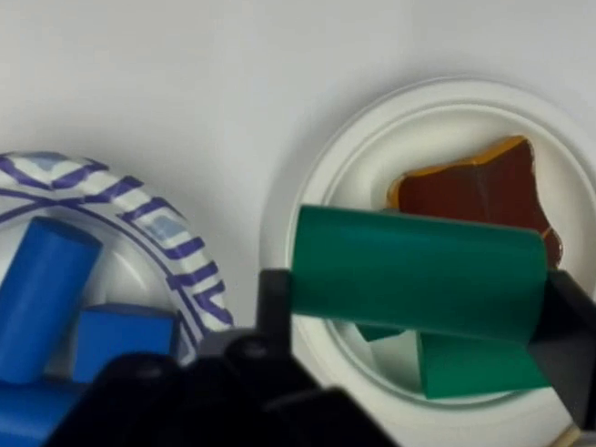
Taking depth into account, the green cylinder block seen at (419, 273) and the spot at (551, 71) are 6.9 inches apart.
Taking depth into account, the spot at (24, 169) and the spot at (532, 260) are 6.9 inches apart.
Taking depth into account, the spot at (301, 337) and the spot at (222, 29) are 5.3 inches apart.
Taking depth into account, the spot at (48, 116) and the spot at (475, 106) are 7.1 inches apart.
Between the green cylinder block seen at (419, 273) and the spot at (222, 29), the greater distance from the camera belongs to the spot at (222, 29).
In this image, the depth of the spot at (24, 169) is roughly 9.4 inches.
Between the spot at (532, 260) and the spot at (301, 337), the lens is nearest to the spot at (532, 260).
